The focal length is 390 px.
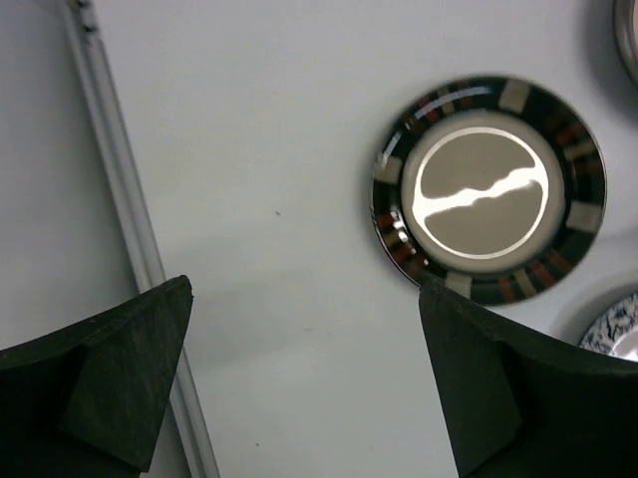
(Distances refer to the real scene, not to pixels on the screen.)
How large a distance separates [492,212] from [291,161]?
0.213m

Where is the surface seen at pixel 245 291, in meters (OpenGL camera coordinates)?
(-0.082, -0.055, -0.417)

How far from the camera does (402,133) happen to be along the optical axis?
380 millimetres

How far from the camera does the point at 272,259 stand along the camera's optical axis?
1.357 feet

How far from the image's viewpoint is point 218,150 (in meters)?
0.413

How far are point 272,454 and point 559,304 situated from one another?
341 millimetres

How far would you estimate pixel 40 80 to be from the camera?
0.436 m

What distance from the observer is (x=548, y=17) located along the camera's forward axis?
0.384 m

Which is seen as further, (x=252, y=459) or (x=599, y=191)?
(x=252, y=459)

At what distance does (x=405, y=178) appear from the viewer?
394mm

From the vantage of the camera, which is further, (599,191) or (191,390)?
(191,390)

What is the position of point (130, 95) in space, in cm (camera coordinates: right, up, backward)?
(-20.8, 15.6, -41.7)

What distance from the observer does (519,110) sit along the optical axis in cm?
37.5

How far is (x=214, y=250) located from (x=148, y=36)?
0.240 m

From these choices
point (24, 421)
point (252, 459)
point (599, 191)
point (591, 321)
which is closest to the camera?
point (24, 421)

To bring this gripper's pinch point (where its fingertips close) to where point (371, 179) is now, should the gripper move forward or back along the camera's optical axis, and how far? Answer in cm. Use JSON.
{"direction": "forward", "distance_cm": 24.0}

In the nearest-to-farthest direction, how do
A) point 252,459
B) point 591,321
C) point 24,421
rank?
point 24,421, point 591,321, point 252,459

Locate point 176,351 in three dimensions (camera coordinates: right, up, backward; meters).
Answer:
(-0.050, -0.039, -0.134)

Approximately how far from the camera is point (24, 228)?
1.243ft

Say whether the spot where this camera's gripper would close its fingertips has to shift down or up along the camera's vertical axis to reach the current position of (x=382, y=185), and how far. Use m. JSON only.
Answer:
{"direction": "up", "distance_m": 0.071}

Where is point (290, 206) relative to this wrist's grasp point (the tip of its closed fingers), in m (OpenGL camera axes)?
(-0.027, 0.053, -0.261)

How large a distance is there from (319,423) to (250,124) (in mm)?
326

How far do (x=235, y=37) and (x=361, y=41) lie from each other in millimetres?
131

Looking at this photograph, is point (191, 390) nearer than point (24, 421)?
No

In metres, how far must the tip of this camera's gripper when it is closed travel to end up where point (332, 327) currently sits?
0.273

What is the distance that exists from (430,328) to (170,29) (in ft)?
1.393

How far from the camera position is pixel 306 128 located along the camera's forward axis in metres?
0.406
